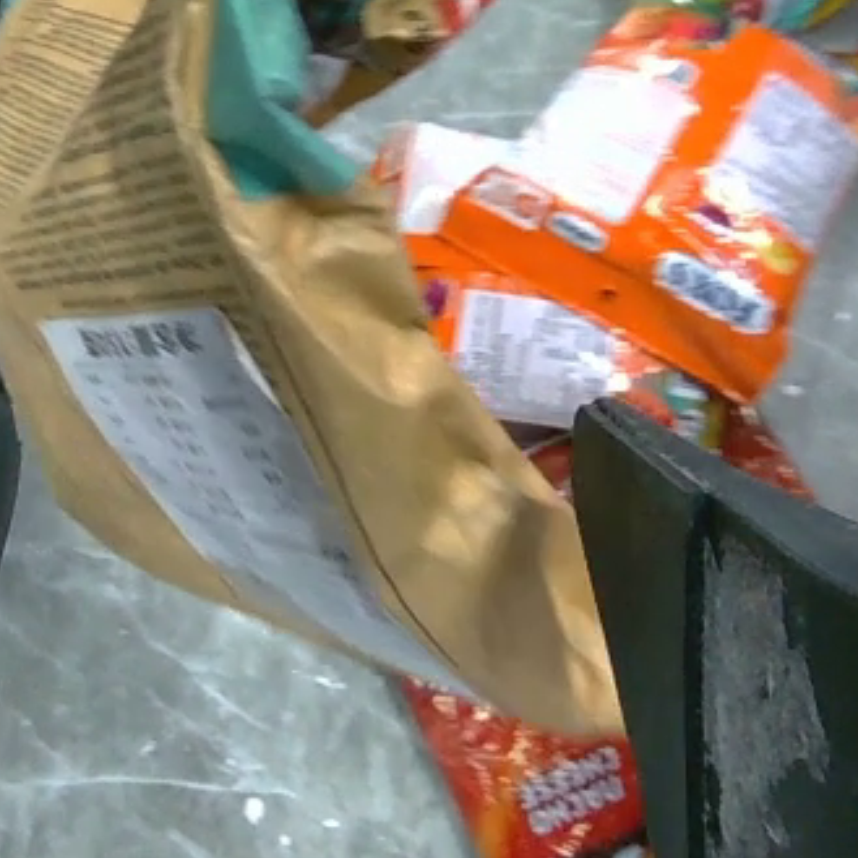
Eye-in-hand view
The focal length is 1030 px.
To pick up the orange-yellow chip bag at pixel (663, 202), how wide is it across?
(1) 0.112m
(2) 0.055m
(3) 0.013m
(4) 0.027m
1
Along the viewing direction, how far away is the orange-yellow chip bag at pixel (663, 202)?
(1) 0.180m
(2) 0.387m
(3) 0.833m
2
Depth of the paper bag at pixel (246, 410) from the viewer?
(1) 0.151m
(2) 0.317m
1
